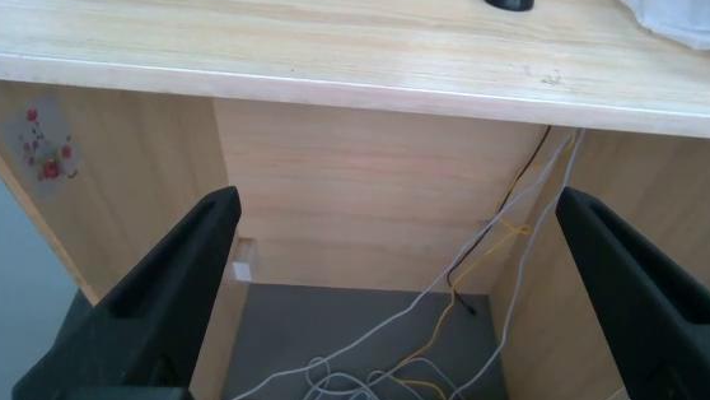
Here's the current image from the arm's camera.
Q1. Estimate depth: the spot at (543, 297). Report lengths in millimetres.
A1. ~924 millimetres

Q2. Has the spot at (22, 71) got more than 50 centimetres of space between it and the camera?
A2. no

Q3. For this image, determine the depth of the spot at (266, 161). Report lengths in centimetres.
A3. ~93.4 centimetres

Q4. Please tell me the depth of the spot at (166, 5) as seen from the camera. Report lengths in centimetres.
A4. ~36.4 centimetres

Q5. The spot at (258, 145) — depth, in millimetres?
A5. ~907 millimetres

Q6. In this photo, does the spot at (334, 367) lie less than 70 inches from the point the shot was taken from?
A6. yes

